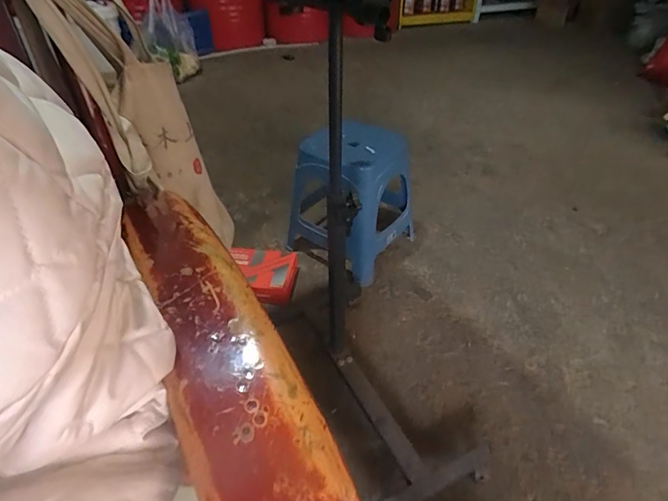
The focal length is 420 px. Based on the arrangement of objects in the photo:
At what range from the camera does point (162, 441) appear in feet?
0.92

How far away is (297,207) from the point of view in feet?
3.85

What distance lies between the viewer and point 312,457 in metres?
0.26

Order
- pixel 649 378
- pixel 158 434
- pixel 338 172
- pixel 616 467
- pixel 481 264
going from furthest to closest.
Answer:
pixel 481 264, pixel 649 378, pixel 616 467, pixel 338 172, pixel 158 434

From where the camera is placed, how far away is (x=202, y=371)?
0.932 ft

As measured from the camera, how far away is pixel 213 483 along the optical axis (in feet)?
0.80

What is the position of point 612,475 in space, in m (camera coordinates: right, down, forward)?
(0.506, 0.409, 0.780)

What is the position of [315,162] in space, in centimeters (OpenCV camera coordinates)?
(-4.4, -21.8, 103.7)

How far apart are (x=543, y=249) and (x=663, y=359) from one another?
42.0 centimetres

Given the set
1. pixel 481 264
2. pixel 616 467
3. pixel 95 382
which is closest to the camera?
pixel 95 382

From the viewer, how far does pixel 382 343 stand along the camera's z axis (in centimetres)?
99.7

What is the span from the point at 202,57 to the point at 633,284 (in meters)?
2.31

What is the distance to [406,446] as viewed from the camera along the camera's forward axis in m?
0.76

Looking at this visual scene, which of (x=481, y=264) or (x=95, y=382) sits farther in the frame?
(x=481, y=264)

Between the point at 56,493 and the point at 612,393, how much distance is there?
1029 millimetres

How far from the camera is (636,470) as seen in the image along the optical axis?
0.79m

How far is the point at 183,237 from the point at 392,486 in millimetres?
558

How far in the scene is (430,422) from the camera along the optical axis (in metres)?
0.86

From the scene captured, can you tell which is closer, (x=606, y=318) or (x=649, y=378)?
(x=649, y=378)

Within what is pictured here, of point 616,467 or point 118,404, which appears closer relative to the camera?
point 118,404

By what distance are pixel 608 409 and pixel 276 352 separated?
34.93 inches

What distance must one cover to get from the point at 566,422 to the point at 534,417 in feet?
0.21

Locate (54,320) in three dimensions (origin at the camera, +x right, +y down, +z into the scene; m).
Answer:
(-0.100, 0.025, 0.151)
